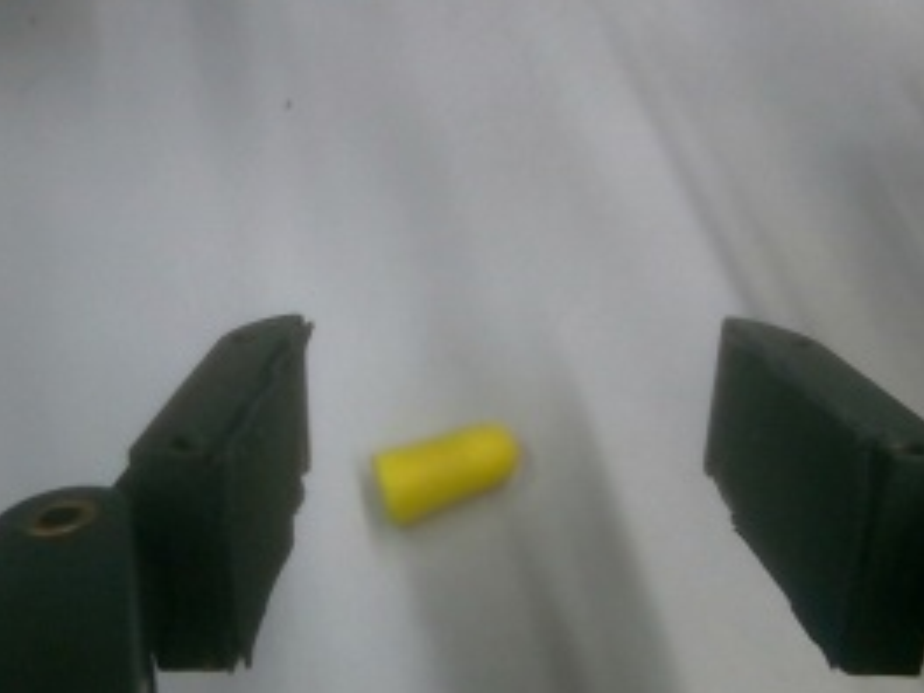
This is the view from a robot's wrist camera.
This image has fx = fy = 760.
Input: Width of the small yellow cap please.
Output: 1.1 centimeters.
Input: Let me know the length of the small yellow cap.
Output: 2.5 centimeters.
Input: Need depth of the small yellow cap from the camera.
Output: 13.0 centimeters.
